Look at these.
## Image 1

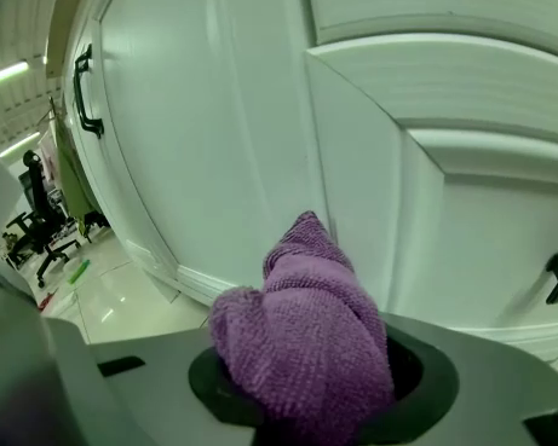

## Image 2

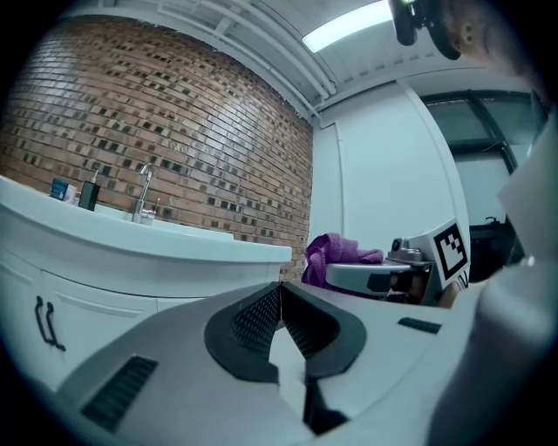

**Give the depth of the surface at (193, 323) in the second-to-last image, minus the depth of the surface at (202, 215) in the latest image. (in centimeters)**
-18.1cm

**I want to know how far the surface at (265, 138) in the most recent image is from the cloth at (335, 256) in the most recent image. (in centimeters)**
114.7cm

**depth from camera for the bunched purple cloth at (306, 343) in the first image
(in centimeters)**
4.6cm

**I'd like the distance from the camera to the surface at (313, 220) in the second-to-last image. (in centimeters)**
9.4cm

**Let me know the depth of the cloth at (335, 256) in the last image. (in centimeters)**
14.5cm

